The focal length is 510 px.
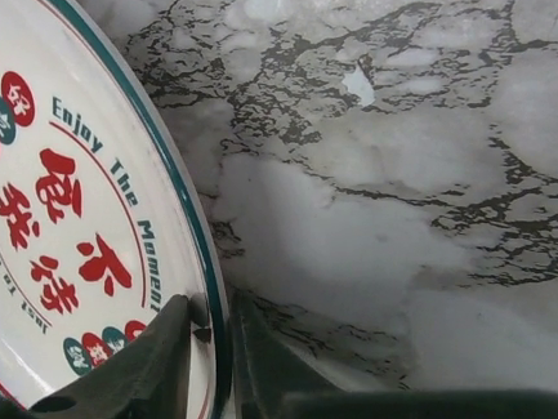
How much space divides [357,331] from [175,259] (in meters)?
0.054

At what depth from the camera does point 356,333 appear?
132 millimetres

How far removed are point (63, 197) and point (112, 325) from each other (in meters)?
0.049

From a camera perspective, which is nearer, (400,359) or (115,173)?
(400,359)

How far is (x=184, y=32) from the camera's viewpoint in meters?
0.130

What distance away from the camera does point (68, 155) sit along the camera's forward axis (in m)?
0.157

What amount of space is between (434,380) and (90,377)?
0.271 feet

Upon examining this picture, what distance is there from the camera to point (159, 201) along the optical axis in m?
0.141

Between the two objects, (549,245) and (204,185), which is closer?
(549,245)

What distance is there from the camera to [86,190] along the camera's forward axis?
0.521 ft

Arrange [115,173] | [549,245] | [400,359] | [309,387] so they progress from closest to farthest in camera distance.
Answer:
1. [309,387]
2. [549,245]
3. [400,359]
4. [115,173]

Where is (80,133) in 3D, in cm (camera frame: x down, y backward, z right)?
(-2.3, -15.0, -6.0)

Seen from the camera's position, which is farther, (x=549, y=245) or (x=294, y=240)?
(x=294, y=240)

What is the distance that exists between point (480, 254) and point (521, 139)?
2.5 centimetres

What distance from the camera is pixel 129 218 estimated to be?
5.98 inches

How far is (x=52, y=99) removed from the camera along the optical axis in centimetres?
15.1

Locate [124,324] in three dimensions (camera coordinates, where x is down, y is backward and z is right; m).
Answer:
(0.041, -0.174, -0.055)

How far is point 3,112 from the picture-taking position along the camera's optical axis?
16.7 cm

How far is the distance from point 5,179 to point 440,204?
0.506 ft

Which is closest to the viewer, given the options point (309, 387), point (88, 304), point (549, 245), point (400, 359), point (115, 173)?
point (309, 387)

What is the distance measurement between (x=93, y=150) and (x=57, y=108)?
1.8 centimetres

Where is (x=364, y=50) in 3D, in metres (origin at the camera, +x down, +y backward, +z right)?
(-0.033, -0.108, 0.017)

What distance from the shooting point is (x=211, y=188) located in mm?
142
